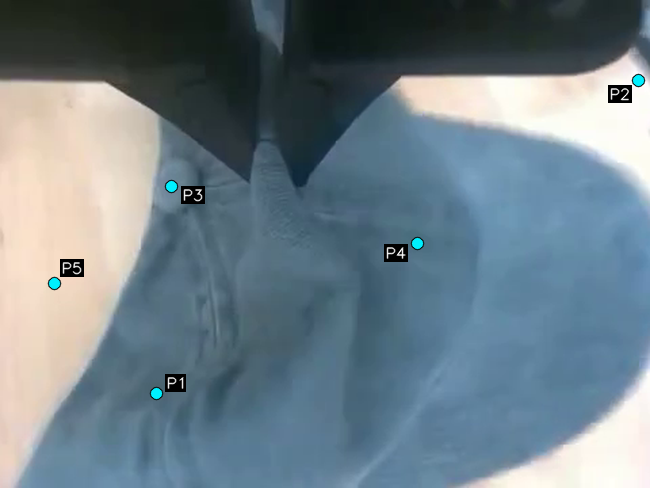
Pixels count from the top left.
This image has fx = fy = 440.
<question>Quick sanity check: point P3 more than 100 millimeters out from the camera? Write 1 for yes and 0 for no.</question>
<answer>1</answer>
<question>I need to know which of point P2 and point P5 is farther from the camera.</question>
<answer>point P2</answer>
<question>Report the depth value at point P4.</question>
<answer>138 millimeters</answer>
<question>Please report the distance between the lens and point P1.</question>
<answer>128 millimeters</answer>
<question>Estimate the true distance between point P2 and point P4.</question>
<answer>200 millimeters</answer>
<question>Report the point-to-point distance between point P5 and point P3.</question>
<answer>54 millimeters</answer>
